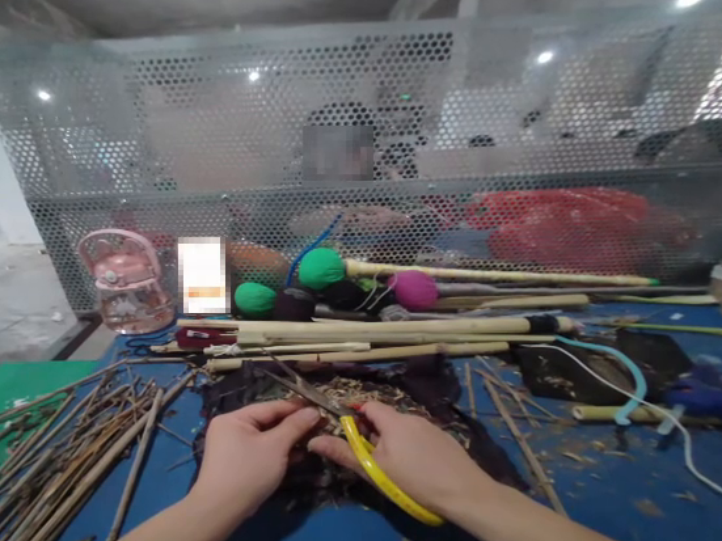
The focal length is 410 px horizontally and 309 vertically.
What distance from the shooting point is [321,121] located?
3.952 feet

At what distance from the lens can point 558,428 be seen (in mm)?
437

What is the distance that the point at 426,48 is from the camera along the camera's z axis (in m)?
3.95

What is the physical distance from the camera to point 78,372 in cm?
46.9

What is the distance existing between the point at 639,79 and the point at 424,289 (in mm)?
6971

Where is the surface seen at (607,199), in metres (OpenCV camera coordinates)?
(0.419, -0.160, 0.889)

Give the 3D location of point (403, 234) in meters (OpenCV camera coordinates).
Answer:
(0.087, -0.108, 1.043)

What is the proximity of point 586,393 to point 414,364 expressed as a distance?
0.597 ft

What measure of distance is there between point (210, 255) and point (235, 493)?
49.2 cm

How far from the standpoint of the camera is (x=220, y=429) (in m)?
0.28

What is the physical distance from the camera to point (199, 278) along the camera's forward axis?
25.08 inches

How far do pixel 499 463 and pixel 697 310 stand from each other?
57.1cm

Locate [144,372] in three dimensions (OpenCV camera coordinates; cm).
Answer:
(-27.6, 17.3, 46.6)

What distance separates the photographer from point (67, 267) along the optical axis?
0.61 metres

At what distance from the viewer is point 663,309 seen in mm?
768

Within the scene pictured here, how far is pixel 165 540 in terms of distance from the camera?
0.650 ft

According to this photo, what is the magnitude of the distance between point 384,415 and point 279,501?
0.13 metres
